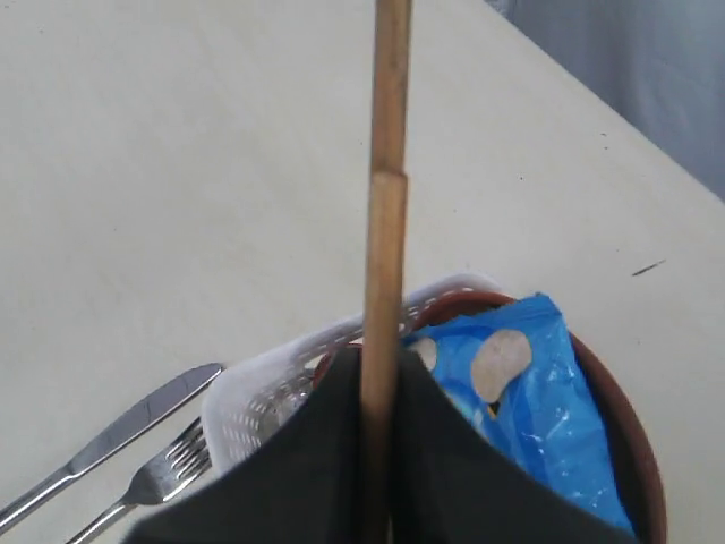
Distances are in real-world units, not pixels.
Kindly provide the distance between the spot at pixel column 361, row 177 and the spot at pixel column 491, row 496. No need to be exact. Say it as you would aloud.

Thirty-three centimetres

Looking at this photo, is the spot at pixel column 627, row 34 farther from the camera than the spot at pixel column 310, row 285?

Yes

the spot at pixel column 361, row 177 vs the spot at pixel column 491, row 496, which is further away

The spot at pixel column 361, row 177

Check: the spot at pixel column 412, row 269 nearer than 27 centimetres to camera?

No

